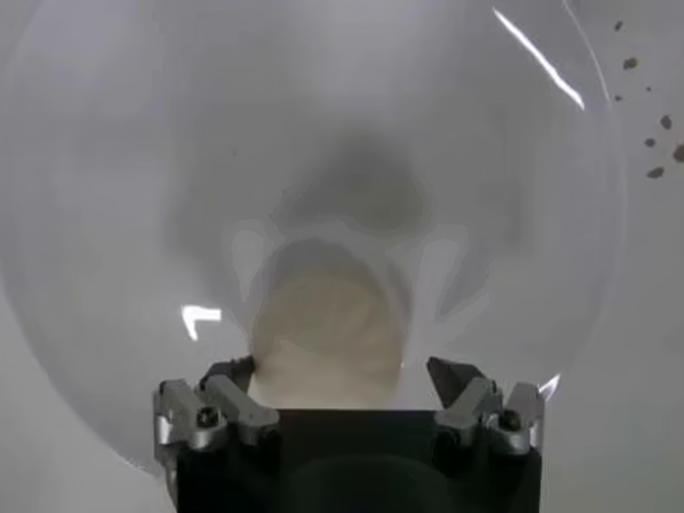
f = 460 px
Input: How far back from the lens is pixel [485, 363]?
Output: 0.266 m.
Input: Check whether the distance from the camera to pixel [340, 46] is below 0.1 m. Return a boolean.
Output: False
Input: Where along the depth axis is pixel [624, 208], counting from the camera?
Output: 0.272 m.
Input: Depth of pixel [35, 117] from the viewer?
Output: 0.206 m.
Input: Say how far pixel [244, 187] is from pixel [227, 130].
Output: 0.030 m.
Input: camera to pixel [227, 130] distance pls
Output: 0.237 m.
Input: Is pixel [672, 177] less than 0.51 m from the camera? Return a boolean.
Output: True
